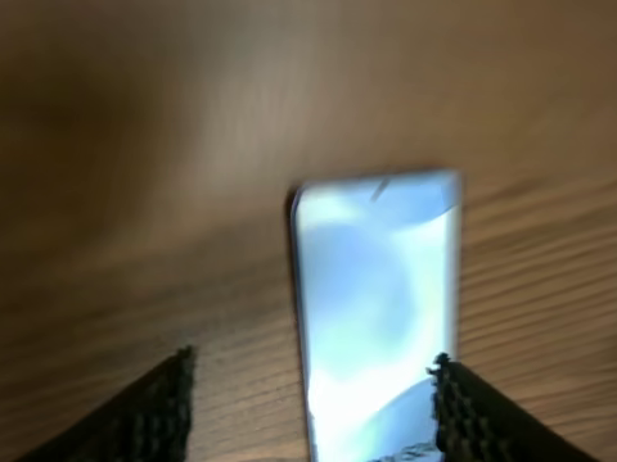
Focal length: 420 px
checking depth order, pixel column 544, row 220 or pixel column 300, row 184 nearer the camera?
Pixel column 300, row 184
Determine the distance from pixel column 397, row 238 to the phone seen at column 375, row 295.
2.8 centimetres
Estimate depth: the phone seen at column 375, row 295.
18.8 centimetres
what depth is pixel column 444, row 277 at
19.7 centimetres
